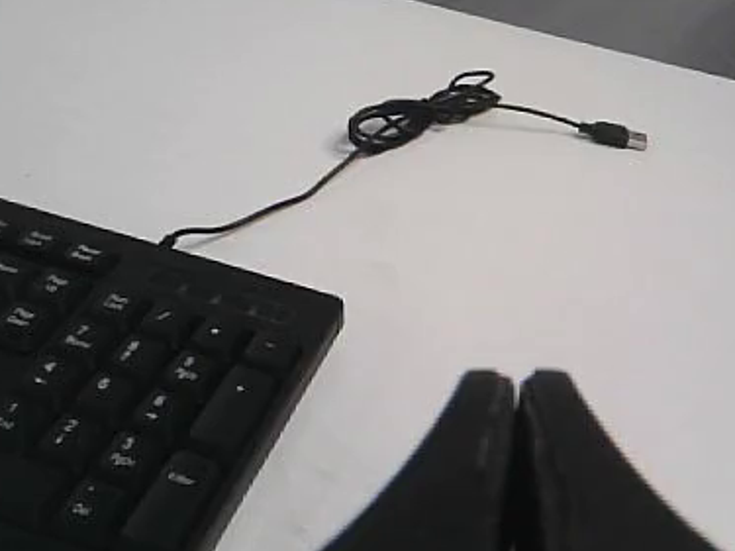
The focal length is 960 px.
Still short of the keyboard @ (55, 399) after the jaws advance 7 cm straight ahead? Return a boolean. -> true
Would you say the keyboard @ (55, 399) is left or right of the gripper? -> left
